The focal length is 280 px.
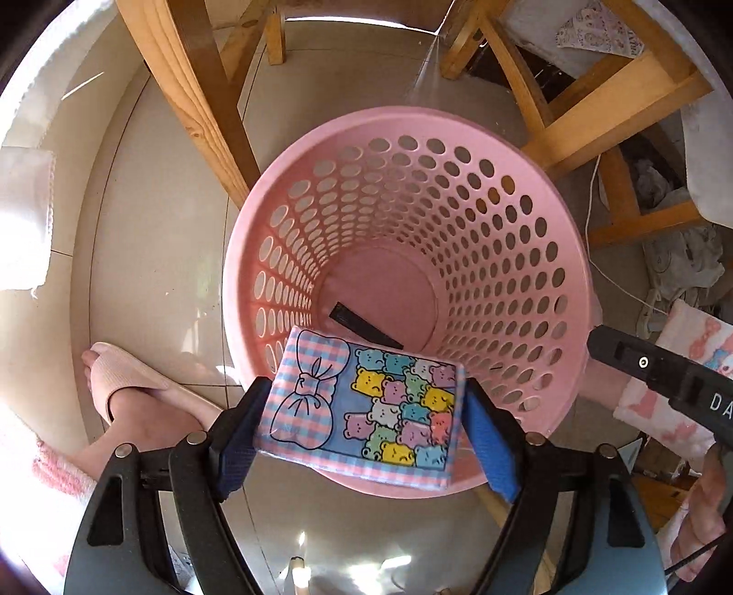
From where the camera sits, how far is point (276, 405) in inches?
3.63

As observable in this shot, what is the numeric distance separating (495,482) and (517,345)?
18.6 cm

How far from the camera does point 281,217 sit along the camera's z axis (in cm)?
16.2

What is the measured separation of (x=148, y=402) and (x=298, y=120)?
1.485 feet

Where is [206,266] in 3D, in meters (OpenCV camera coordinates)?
(-0.208, -0.052, 0.327)

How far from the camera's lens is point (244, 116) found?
1.141 ft

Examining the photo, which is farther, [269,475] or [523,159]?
[269,475]

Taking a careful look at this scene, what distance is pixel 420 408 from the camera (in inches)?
3.78

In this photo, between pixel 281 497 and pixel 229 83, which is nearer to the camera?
pixel 229 83

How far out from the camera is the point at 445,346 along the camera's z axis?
33.4 cm

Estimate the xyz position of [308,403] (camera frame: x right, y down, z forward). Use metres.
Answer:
(-0.020, 0.034, 0.094)

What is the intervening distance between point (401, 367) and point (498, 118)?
0.57 meters

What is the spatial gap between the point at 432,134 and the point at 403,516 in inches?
19.58

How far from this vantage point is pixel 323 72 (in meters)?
0.37

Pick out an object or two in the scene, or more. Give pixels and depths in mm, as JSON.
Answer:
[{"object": "flat black bar", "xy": [362, 327], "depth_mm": 347}, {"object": "pink perforated basket", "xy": [232, 293], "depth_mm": 125}, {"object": "tissue pack", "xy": [366, 411], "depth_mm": 94}]

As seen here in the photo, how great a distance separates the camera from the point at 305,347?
105mm

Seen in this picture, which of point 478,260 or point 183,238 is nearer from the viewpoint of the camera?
point 478,260

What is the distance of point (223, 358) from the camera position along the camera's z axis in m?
0.33
